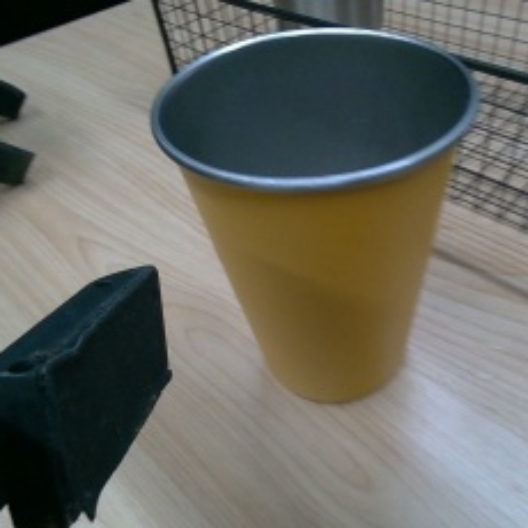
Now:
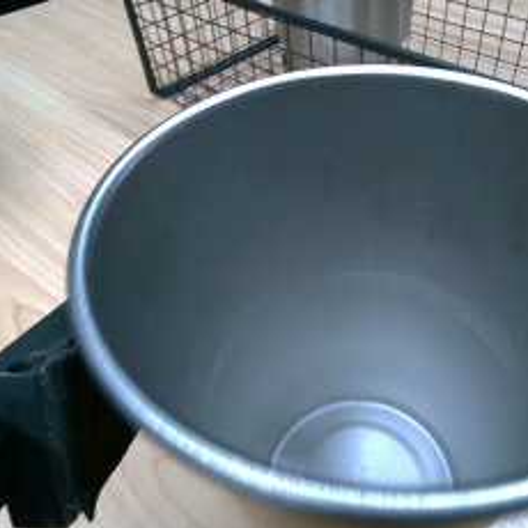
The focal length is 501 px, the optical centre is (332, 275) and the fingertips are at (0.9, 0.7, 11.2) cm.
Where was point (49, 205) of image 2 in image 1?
[99, 171]
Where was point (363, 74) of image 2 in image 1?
[313, 34]
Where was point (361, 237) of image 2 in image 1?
[322, 142]
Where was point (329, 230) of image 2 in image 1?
[301, 137]
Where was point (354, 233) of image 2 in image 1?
[318, 139]
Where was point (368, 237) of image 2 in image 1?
[327, 142]
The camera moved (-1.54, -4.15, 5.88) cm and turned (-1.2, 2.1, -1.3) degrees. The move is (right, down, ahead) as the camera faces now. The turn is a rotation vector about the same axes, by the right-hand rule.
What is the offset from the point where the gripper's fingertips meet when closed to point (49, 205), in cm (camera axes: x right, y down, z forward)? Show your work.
Same point in image 1: (99, 171)
Lens distortion: small
Corrected for the turn = (99, 171) rotated by (1.2, -2.1, 1.3) degrees = (78, 152)
Shift in y = 152 - 205 = -53 px
Pixels from centre = 152 - 275 = -123 px
Depth = (focal length * move down - pixels from centre * move ahead) / shift = (501 * (-4.15) - (-123) * 5.88) / (-53) = (-2079.15 - (-723.24)) / (-53) = -1355.91 / (-53) = 25.6 cm
Right of the camera = (x - centre x) * depth / focal length = (49 - 332) * 25.6 / 501 = -14.5 cm
Down from the camera = (y - centre y) * depth / focal length = (205 - 275) * 25.6 / 501 = -3.6 cm
From the fingertips = (right, down, depth) - fingertips = (-14.5, -3.6, 25.6) - (0.9, 0.7, 11.2) = (-15.4, -4.3, 14.4) cm
Would the fingertips close on that exact spot? no
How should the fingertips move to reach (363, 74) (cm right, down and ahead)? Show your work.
Same point in image 1: (313, 34)
Lens distortion: small
Corrected for the turn = (313, 34) rotated by (1.2, -2.1, 1.3) degrees = (300, 20)
Shift in x = 300 - 363 = -63 px
Pixels from centre = 300 - 332 = -32 px
Depth = (focal length * move right - pixels from centre * move ahead) / shift = (501 * (-1.54) - (-32) * 5.88) / (-63) = (-771.54 - (-188.16)) / (-63) = -583.38 / (-63) = 9.3 cm
Right of the camera = (x - centre x) * depth / focal length = (363 - 332) * 9.3 / 501 = 0.6 cm
Down from the camera = (y - centre y) * depth / focal length = (74 - 275) * 9.3 / 501 = -3.7 cm
From the fingertips = (right, down, depth) - fingertips = (0.6, -3.7, 9.3) - (0.9, 0.7, 11.2) = (-0.3, -4.4, -1.9) cm
Would the fingertips close on that exact spot? no
